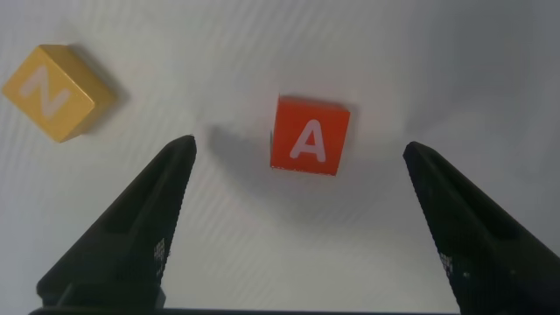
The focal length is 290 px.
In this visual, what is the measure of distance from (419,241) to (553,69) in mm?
99

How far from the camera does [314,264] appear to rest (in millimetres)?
163

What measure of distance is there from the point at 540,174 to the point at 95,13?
0.219 m

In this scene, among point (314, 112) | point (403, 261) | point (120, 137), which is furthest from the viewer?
point (403, 261)

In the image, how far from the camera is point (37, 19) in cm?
12.0

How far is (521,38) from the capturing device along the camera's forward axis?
0.117 meters

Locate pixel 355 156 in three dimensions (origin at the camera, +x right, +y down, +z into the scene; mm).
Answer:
(38, -2, 139)

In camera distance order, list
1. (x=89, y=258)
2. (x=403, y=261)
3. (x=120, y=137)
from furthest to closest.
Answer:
1. (x=403, y=261)
2. (x=120, y=137)
3. (x=89, y=258)

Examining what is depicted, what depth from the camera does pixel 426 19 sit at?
0.116 meters

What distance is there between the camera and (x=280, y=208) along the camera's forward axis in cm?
15.1

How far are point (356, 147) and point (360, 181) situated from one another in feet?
0.061

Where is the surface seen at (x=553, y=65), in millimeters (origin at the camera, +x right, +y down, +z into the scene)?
(118, -41, 121)

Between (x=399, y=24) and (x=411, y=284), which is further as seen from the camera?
(x=411, y=284)

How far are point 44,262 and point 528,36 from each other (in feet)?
0.902

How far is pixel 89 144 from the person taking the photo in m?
0.141

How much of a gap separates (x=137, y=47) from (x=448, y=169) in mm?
135

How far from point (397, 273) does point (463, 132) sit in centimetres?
8.6

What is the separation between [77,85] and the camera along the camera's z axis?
0.373 ft

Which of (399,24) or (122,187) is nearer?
(399,24)

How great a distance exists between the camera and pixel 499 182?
0.141m

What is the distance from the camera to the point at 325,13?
11.6cm

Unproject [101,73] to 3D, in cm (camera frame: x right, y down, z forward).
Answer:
(-8.0, -4.0, 12.8)

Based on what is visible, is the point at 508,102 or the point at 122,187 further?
the point at 122,187
